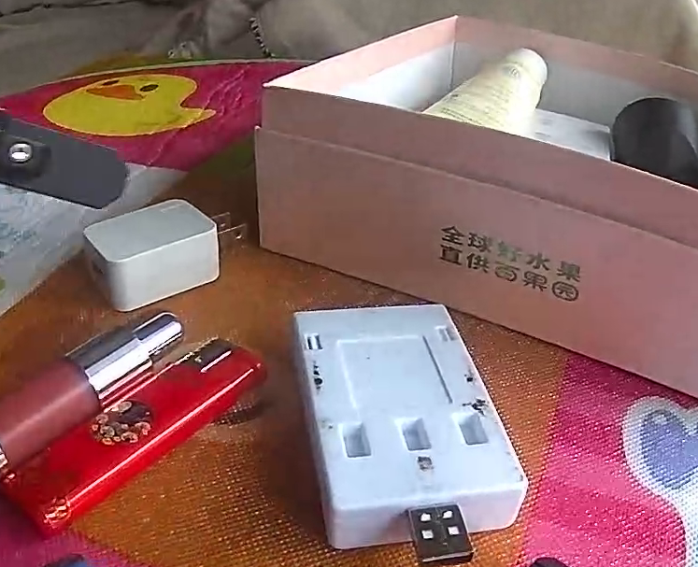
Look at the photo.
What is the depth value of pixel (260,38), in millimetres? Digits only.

526

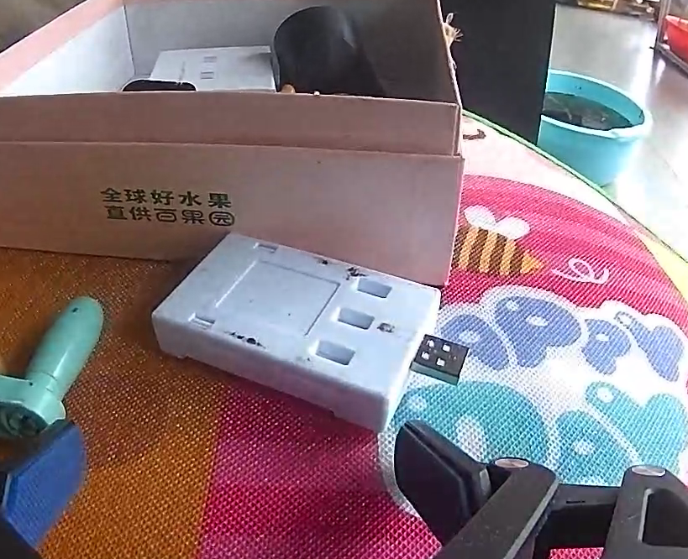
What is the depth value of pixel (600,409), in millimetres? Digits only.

182

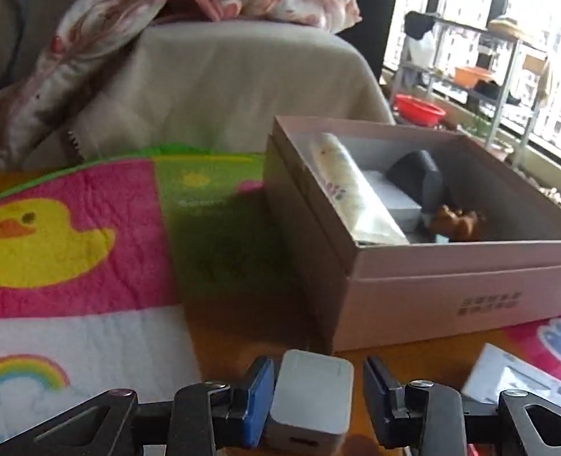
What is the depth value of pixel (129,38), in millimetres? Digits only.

408

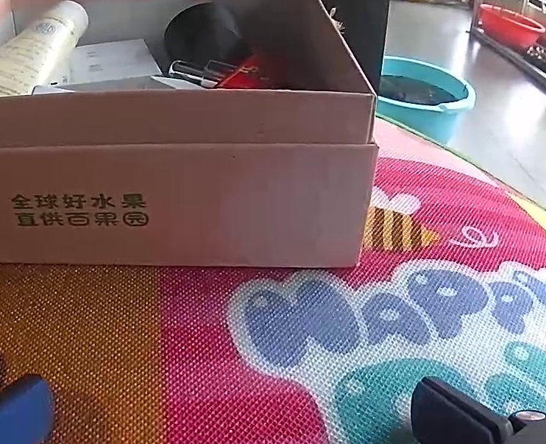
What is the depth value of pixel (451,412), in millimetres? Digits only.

111

